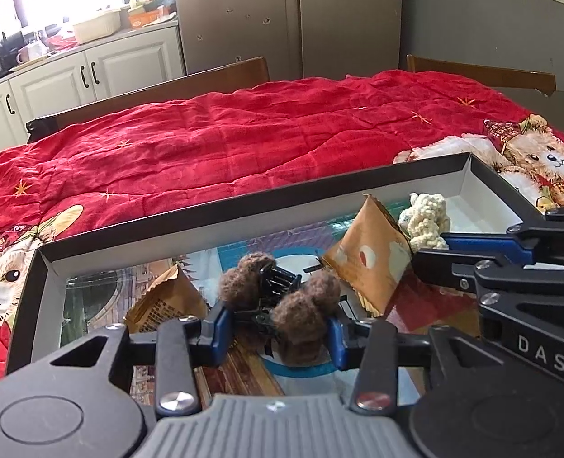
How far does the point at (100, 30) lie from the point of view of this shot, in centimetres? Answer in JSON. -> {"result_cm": 124.0}
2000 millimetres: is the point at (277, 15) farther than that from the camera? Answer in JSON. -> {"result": false}
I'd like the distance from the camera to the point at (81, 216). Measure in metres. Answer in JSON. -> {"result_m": 0.257}
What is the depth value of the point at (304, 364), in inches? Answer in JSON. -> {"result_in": 5.8}
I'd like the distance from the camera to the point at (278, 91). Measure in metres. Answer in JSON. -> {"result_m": 0.433}
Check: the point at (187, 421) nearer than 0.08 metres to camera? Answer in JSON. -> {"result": true}
